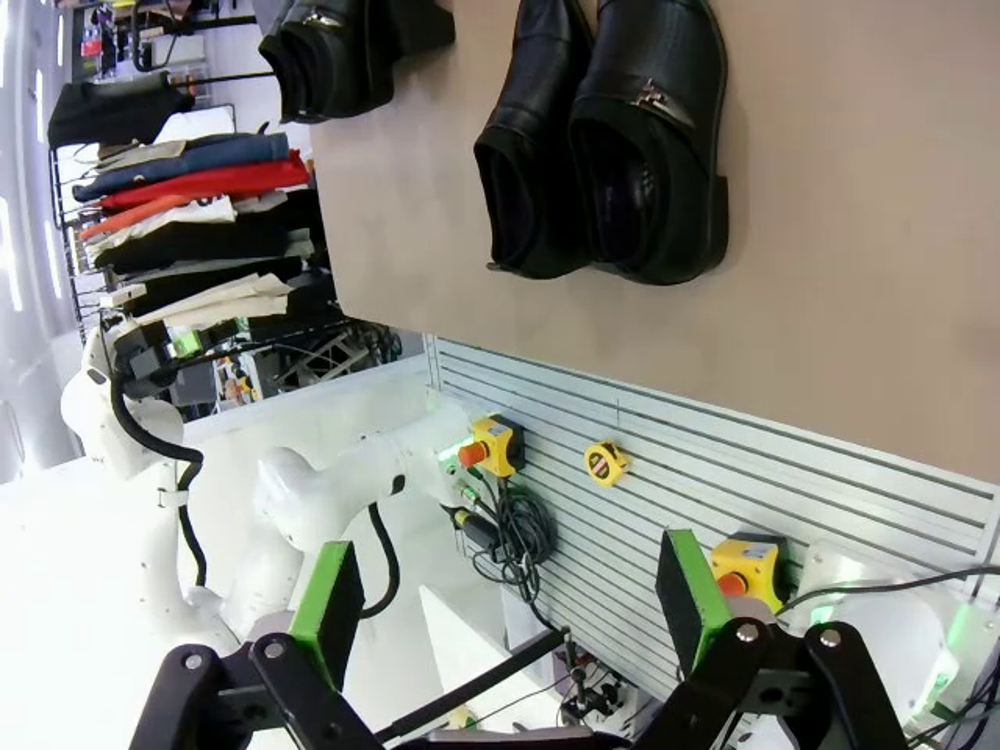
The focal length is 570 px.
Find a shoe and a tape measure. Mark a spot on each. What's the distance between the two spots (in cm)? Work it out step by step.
Shoe: pixel (647, 108), depth ≈ 31.6 cm
Tape measure: pixel (605, 461), depth ≈ 75.8 cm
Gap across the image ≈ 28.0 cm
Depth gap = 75.8 - 31.6 = 44.2 cm
Distance = sqrt(gap across the image^2 + depth gap^2) = sqrt(28.0^2 + 44.2^2) = 52.3 cm
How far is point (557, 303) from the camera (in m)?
0.57
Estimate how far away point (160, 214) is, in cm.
149.9
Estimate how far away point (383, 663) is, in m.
2.04
